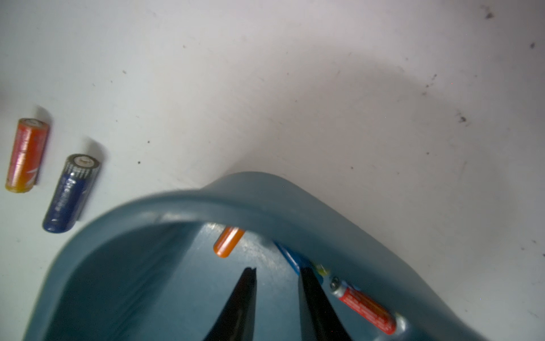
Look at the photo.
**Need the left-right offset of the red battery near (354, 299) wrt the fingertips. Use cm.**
right 4.4 cm

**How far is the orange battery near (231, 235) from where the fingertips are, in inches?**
about 1.2 in

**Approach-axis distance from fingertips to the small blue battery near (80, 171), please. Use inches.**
about 1.1 in

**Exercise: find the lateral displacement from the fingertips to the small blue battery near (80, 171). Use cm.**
left 10.5 cm

